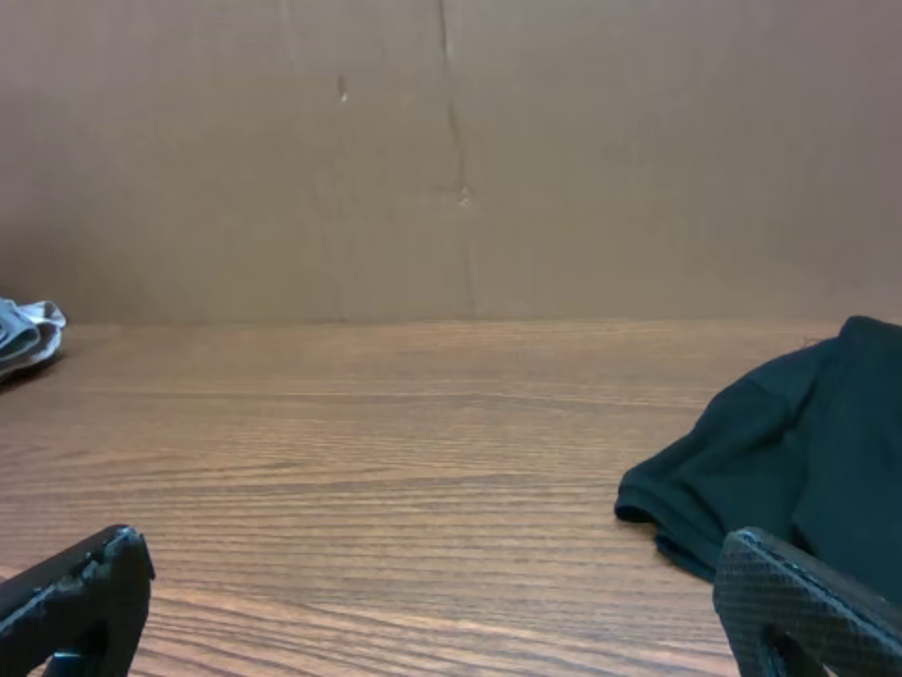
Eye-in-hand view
(1) what's the side-to-side gap from the fingers to the black garment at (x=861, y=452)
Measure in cm. Use signs: + is right.
Solution: 25.8
(2) From the fingertips, how far forward (along the gripper axis) is the black garment at (x=861, y=452)? Measure in cm.
Solution: 23.4
